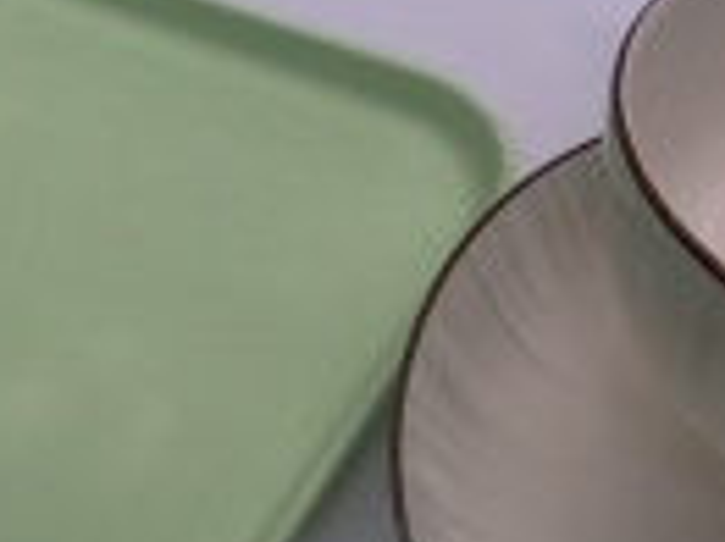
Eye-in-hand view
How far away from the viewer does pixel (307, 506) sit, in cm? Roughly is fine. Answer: 20 centimetres
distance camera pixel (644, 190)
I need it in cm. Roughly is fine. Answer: 16 centimetres
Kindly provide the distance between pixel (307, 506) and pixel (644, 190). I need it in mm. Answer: 79 millimetres
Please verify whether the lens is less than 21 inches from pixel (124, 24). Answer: yes
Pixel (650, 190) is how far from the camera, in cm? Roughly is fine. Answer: 16 centimetres
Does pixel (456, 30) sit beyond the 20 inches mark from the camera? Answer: no
